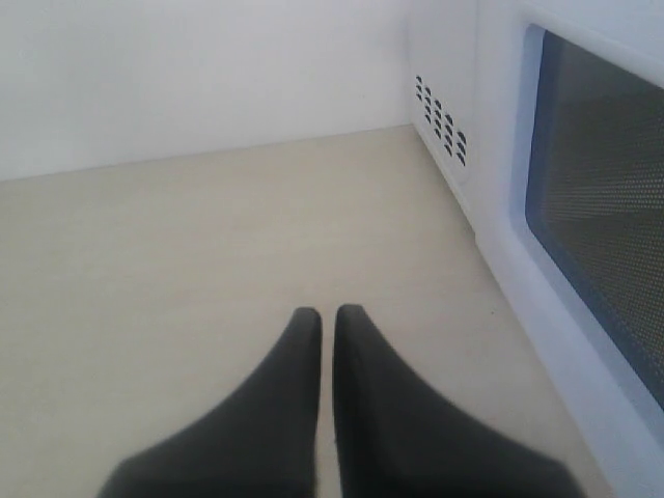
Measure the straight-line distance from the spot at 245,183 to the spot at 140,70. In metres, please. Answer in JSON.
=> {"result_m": 0.169}
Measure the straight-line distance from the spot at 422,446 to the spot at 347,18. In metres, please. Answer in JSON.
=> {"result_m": 0.553}
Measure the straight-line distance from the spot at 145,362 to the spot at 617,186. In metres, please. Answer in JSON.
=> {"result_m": 0.312}
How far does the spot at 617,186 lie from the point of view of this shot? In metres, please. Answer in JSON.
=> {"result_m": 0.232}
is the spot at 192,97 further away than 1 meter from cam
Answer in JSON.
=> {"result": false}
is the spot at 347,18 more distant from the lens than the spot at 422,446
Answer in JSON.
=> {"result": true}
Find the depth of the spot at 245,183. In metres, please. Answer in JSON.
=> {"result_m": 0.568}
